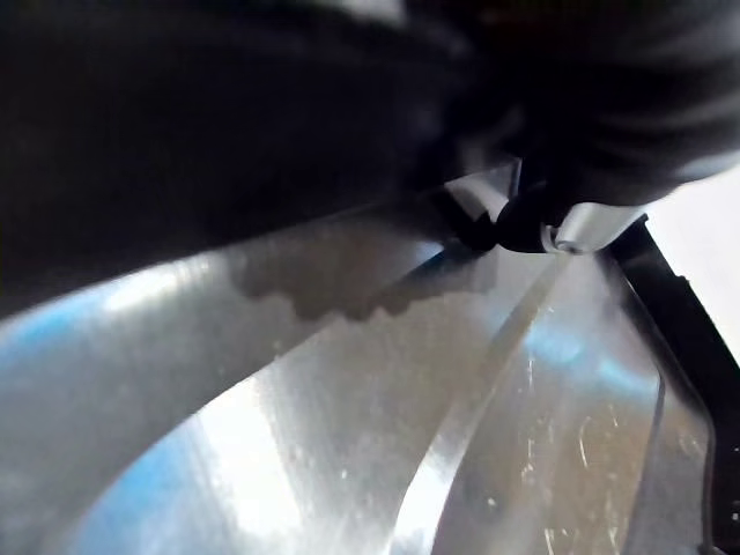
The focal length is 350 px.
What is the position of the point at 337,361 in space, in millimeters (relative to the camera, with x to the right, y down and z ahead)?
(-13, 21, 101)

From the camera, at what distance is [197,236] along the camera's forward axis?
86 millimetres

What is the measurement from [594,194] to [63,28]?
4.67 inches

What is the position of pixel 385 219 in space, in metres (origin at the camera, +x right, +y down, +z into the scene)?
(0.002, -0.024, 0.123)

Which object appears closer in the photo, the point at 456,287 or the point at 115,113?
the point at 115,113

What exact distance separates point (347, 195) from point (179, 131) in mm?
49

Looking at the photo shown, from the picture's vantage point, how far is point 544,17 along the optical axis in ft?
0.15

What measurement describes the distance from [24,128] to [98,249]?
0.02m

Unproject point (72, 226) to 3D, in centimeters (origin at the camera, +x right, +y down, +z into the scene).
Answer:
(-6.2, -1.2, 7.0)

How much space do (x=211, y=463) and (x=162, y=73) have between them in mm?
84

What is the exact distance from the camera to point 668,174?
0.07 m

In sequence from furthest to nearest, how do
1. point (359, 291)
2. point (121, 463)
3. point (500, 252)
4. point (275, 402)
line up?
point (500, 252) > point (359, 291) > point (275, 402) > point (121, 463)

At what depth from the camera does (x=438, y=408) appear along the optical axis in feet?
0.40

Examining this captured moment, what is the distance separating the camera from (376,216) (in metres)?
0.12

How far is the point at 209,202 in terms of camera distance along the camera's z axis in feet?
0.28

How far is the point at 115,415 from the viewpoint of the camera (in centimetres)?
6.8

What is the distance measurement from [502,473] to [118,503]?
0.395 feet

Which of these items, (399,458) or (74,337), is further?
(399,458)

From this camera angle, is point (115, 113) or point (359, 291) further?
point (359, 291)

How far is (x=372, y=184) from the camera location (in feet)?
0.39

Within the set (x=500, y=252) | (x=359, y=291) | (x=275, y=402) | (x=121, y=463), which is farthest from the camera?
(x=500, y=252)

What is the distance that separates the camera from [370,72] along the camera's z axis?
0.165ft
